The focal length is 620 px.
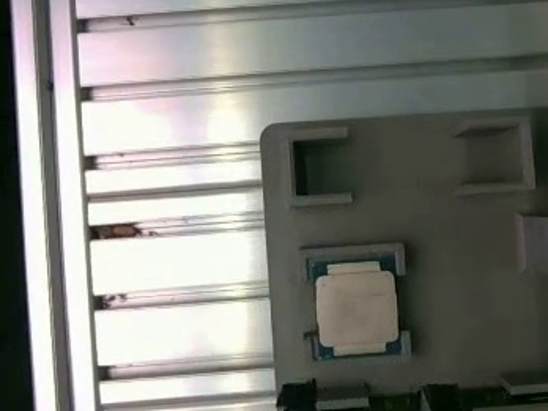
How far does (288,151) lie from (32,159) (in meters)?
0.15

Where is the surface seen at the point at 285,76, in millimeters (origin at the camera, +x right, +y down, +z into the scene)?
(7, -74, 354)

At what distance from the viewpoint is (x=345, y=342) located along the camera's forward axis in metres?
0.33

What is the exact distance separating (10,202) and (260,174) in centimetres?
95.4

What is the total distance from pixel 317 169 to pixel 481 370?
0.14 metres

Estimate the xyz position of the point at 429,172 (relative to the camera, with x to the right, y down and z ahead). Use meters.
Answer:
(0.087, -0.019, 0.342)

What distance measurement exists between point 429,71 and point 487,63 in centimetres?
3.4

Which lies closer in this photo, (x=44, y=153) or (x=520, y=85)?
(x=520, y=85)

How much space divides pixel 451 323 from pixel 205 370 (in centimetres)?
14.0

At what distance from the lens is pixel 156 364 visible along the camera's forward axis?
0.36m

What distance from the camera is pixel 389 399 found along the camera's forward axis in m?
0.34

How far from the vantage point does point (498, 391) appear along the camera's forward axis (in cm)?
33.5

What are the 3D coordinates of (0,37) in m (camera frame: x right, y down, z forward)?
(-0.504, -0.313, 1.184)

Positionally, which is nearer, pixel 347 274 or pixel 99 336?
pixel 347 274

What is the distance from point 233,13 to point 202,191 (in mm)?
103

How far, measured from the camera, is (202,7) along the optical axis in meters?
0.36

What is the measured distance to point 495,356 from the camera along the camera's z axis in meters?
0.34

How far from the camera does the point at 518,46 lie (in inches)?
13.51

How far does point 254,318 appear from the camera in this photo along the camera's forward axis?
0.36 metres

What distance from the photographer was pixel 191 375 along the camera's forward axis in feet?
1.18

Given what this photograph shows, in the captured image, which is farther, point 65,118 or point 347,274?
point 65,118
